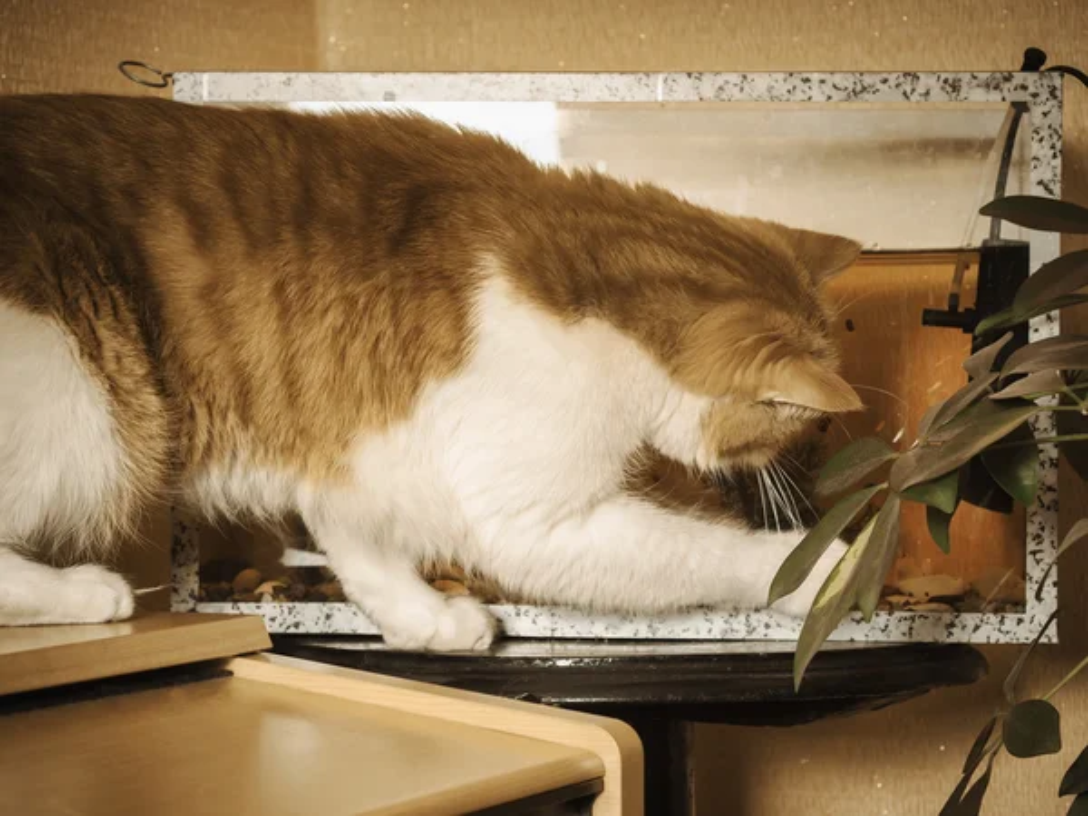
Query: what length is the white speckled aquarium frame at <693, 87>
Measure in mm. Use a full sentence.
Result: The estimated length of the white speckled aquarium frame at <693, 87> is 520 millimetres.
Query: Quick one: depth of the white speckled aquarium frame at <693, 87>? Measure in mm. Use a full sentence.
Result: From where the picture was taken, the white speckled aquarium frame at <693, 87> is about 1004 millimetres away.
